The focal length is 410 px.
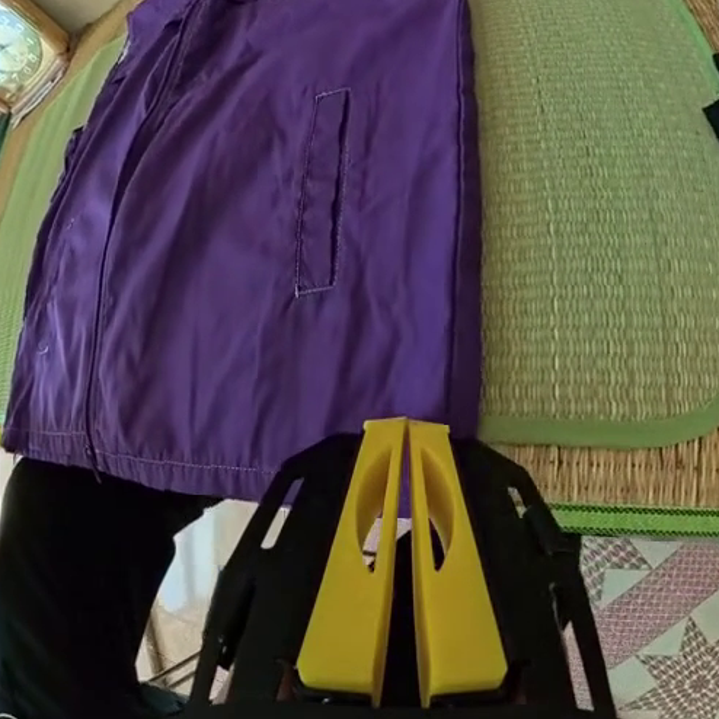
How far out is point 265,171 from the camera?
1.011ft

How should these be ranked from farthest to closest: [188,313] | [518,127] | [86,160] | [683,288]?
[86,160], [188,313], [518,127], [683,288]

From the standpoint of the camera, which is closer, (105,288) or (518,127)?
(518,127)

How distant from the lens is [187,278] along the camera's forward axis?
328mm

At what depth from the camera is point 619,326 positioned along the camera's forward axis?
0.193 meters

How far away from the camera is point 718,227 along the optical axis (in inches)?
6.97

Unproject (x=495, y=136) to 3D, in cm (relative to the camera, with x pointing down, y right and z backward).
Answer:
(-15.4, 8.7, -24.9)

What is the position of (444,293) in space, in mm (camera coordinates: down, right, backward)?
(-39, 48, -229)

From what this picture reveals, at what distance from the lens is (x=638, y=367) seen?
184mm

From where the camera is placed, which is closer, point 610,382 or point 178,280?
point 610,382

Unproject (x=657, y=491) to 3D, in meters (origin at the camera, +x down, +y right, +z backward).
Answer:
(0.063, 0.155, -0.168)

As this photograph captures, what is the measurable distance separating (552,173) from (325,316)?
171 mm

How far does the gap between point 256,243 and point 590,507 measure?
11.18 inches

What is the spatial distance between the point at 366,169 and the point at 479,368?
162 millimetres

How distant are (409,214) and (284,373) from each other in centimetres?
13.2

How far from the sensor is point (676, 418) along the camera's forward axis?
0.170m

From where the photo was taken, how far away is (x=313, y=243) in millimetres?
283

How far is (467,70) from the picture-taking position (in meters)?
0.259

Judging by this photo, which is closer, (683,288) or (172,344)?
(683,288)

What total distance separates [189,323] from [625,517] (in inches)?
13.16

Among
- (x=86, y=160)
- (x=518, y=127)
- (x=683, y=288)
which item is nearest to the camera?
(x=683, y=288)

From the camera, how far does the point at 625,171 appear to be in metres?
0.207

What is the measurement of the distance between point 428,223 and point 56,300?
1.617 feet
